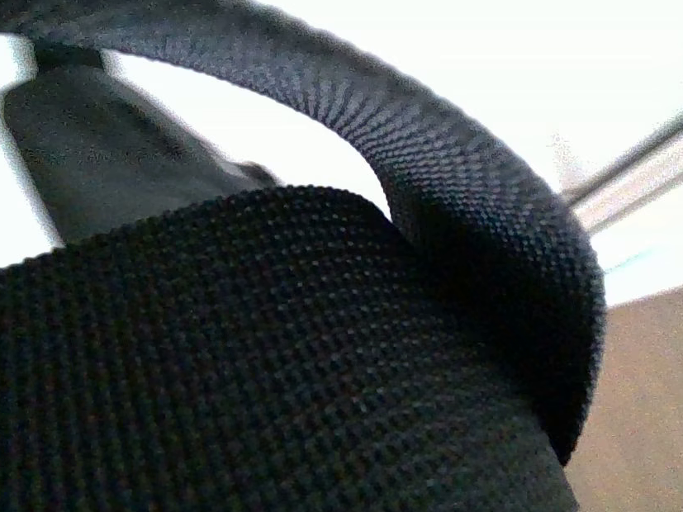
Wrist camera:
(1) Would you say the spot at (679,505) or the spot at (595,158) is farther from the camera?
A: the spot at (679,505)
B: the spot at (595,158)
Solution: A
(2) Please tell me the depth of the spot at (566,82) as seen from the camera.
A: 6.1 inches
B: 26.2 inches
C: 12.7 inches
D: 54.3 inches
Solution: B
(3) The spot at (595,53) closer than 9.8 inches to the lens?
A: Yes
B: No
Solution: B
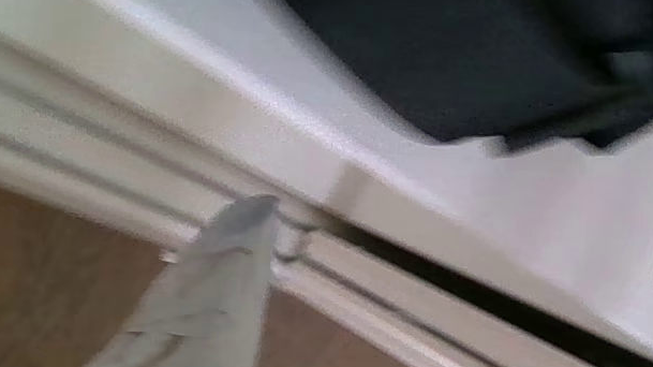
(4) Would you say the spot at (9,274) or the spot at (435,0) is farther from the camera?
A: the spot at (435,0)
B: the spot at (9,274)
Solution: B
(5) Please tell me the depth of the spot at (413,228) as seen from the camera.
A: 29.0 inches
B: 13.2 inches
Solution: A
(6) The spot at (181,125) closer than 60 inches to the lens?
A: No
B: Yes
Solution: B
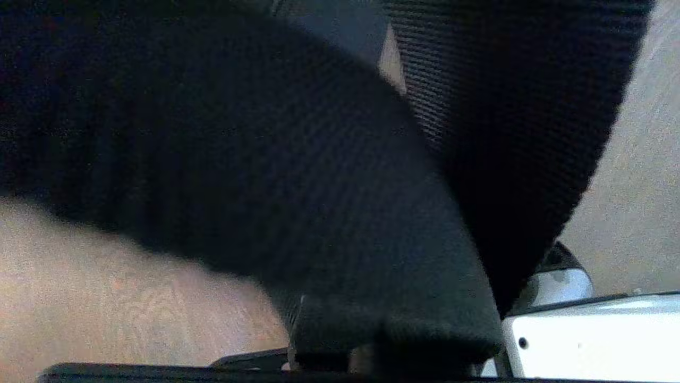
(7) Please tell me the depth of the spot at (528,351) as seen from the camera.
A: 10.5 inches
B: 4.3 inches
C: 16.5 inches
D: 6.7 inches
Solution: C
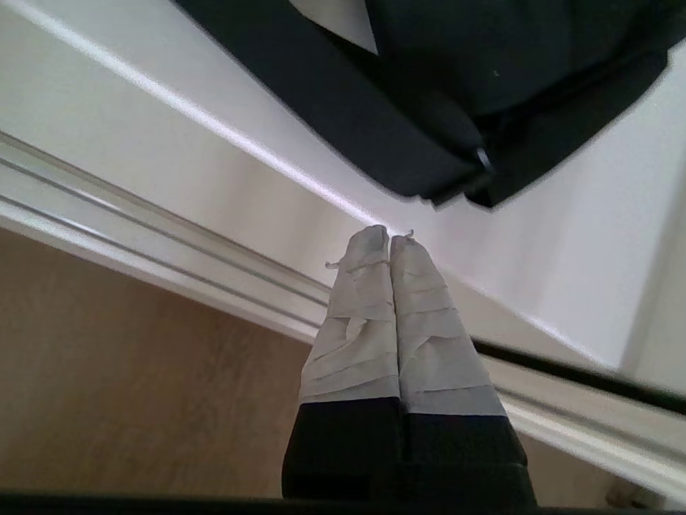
(8) Please tell me the depth of the spot at (216,280) as seen from the camera.
A: 28.3 inches
B: 51.1 inches
Solution: A
